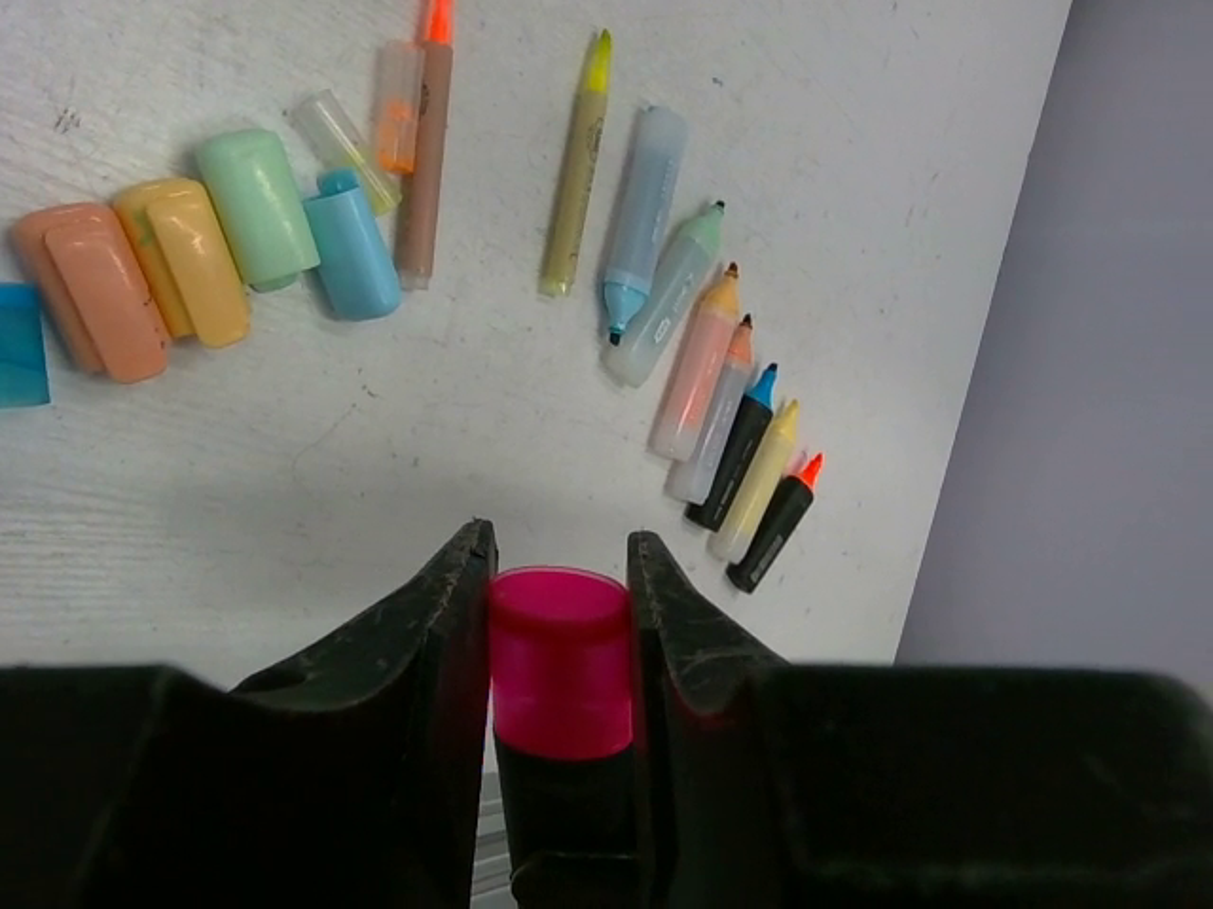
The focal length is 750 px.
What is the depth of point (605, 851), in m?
0.152
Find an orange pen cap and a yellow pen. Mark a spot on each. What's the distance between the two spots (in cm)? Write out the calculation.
Orange pen cap: at (72, 247), depth: about 18.1 cm
Yellow pen: at (596, 86), depth: about 29.4 cm
Gap in the image plane: about 16.1 cm
Depth gap = 29.4 - 18.1 = 11.3 cm
Distance = sqrt(gap in the image plane^2 + depth gap^2) = sqrt(16.1^2 + 11.3^2) = 19.7 cm
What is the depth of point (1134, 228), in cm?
63.0
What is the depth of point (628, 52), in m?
0.311
